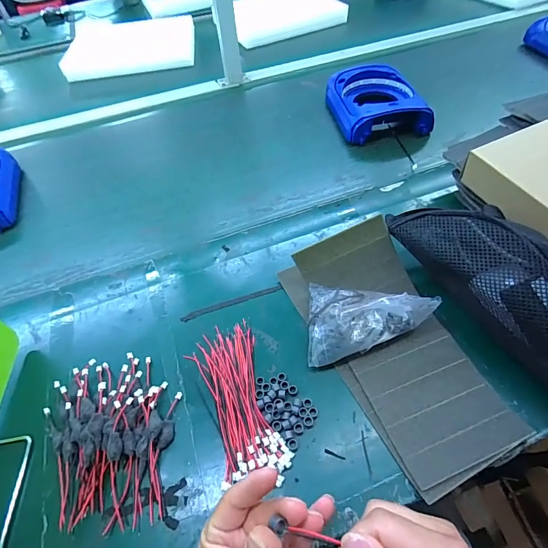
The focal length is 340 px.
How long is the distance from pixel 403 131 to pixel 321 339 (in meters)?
0.493

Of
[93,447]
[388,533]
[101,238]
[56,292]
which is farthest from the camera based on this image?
[101,238]

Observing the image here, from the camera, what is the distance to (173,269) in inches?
19.69

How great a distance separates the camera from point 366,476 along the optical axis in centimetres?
32.0

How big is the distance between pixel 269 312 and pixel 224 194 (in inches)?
10.41

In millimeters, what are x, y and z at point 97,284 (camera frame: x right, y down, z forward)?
(-256, 15, 495)

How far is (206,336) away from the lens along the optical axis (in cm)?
42.6

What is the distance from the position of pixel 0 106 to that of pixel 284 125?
1022mm

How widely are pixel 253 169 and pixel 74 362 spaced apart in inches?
17.13

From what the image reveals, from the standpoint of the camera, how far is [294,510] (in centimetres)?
20.2

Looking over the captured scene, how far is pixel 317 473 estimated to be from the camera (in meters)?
0.325

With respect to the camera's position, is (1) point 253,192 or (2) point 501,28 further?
(2) point 501,28

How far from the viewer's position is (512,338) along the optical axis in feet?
1.164

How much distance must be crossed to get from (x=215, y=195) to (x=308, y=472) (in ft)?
1.487

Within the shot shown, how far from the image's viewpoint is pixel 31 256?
0.538 metres

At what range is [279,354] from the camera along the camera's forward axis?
0.405 meters

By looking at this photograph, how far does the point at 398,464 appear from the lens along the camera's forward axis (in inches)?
12.64

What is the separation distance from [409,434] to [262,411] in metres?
0.147

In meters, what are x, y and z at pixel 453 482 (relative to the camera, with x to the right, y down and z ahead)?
(0.159, 0.185, 0.304)

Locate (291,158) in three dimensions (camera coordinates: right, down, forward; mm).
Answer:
(34, -221, 655)

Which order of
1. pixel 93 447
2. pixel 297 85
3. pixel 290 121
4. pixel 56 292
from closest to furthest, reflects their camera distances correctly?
pixel 93 447 < pixel 56 292 < pixel 290 121 < pixel 297 85

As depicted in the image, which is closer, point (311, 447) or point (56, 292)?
point (311, 447)

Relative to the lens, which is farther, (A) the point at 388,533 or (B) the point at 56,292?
(B) the point at 56,292
